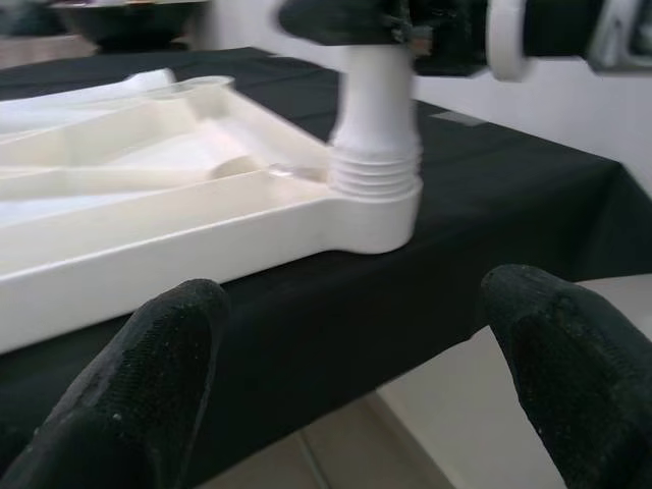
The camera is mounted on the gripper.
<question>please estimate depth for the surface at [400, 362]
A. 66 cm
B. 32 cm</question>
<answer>B</answer>
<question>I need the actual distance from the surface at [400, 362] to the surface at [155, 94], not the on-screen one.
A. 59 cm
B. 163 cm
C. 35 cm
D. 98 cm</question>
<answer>C</answer>
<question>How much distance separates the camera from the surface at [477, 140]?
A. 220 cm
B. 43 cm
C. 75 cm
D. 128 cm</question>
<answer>B</answer>
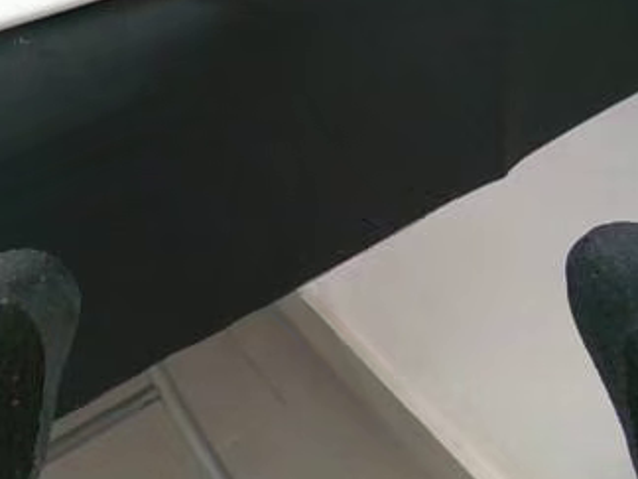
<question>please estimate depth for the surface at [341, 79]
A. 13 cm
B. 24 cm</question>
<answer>B</answer>
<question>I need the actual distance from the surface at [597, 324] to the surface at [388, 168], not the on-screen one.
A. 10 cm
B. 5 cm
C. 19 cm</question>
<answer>C</answer>
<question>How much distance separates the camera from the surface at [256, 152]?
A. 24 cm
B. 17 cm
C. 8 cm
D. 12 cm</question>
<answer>A</answer>
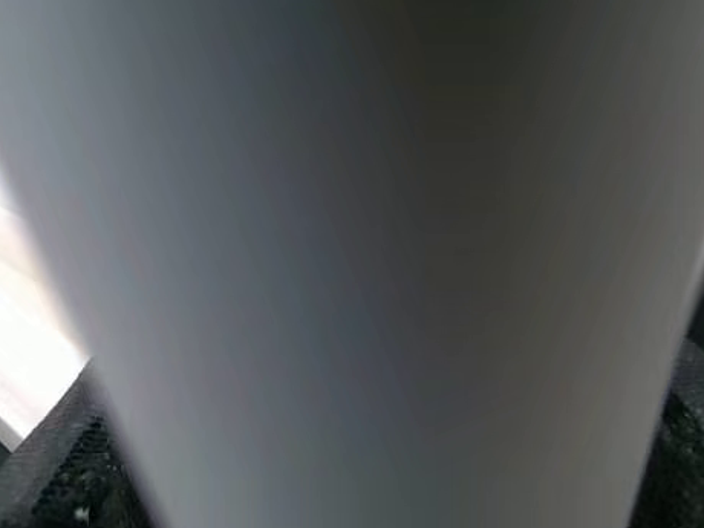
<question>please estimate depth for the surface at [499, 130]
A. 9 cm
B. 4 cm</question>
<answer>B</answer>
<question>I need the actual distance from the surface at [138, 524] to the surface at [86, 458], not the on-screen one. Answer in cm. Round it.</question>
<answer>1 cm</answer>
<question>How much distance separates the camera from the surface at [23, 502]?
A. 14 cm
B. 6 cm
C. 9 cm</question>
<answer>B</answer>
